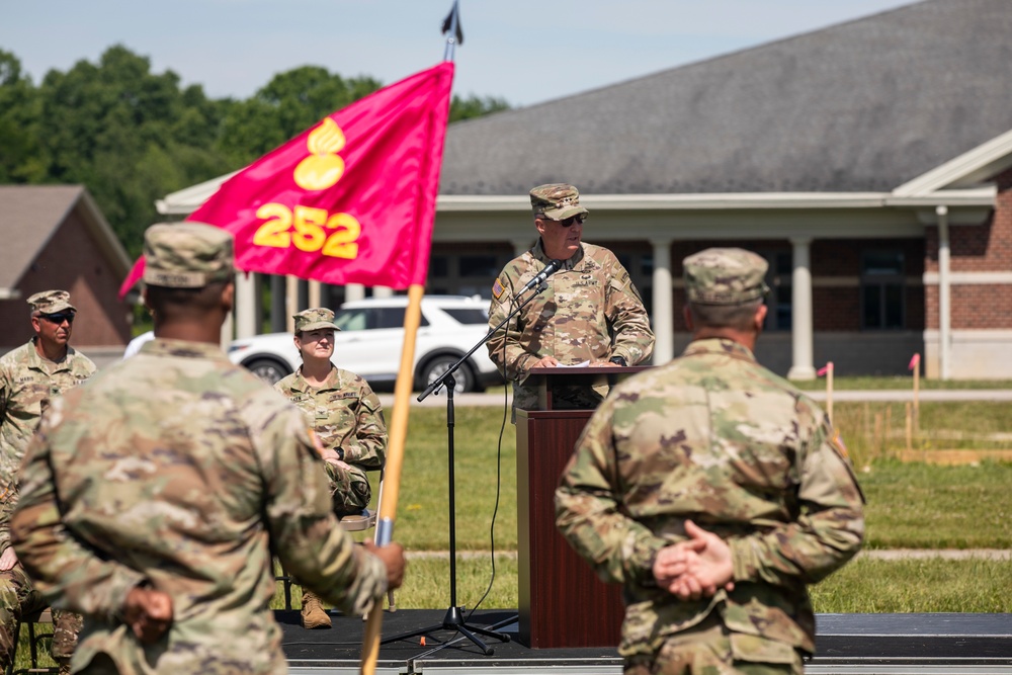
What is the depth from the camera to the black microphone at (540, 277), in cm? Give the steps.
Edge pixels: (519, 295), (555, 259)
True size across the line of sight ≈ 24.9 cm
Size in the image = sqrt((555 - 519)^2 + (295 - 259)^2) = 51 px
Focal length ≈ 2700 px
Depth = focal length * true size / size in the image = 2700 * 24.9 / 51 = 1318.2 cm
